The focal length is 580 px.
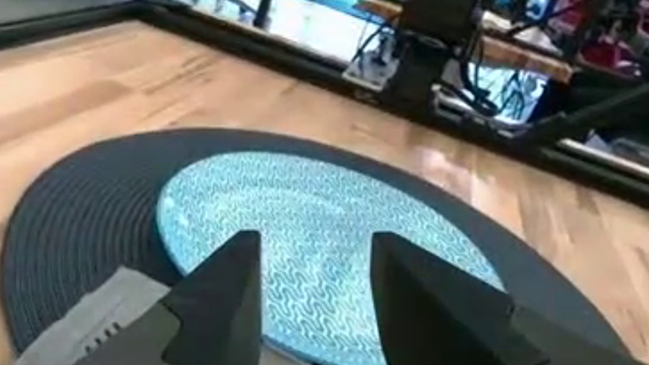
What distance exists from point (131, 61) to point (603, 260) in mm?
473

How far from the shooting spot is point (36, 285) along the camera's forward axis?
0.874 ft

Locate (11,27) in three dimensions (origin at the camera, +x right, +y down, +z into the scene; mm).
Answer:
(-294, -145, 513)

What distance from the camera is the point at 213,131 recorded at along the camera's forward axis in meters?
0.48

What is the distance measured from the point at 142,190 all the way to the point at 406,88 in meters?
0.40

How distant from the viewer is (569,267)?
1.551 ft

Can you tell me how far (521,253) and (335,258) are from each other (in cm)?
17.7

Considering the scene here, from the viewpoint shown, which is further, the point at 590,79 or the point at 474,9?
the point at 590,79

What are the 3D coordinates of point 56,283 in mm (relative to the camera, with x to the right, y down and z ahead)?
(-130, 49, 272)

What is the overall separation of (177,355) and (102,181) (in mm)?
328

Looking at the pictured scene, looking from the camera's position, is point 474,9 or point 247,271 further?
point 474,9

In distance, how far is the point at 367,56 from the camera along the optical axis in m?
0.79

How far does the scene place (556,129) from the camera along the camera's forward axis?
0.66 metres

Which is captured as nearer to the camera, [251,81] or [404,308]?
[404,308]

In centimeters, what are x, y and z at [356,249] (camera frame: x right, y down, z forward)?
(1.9, 4.2, 37.0)

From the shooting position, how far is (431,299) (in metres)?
0.08

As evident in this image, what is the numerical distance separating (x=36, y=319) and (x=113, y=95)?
0.931ft

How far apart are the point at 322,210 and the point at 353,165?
0.11m

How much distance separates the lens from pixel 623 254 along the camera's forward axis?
52.7 cm

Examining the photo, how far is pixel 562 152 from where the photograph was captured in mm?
671

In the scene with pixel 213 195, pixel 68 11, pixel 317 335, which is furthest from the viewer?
pixel 68 11

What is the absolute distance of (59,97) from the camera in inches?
17.88

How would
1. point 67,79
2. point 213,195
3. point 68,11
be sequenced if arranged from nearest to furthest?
point 213,195 < point 67,79 < point 68,11
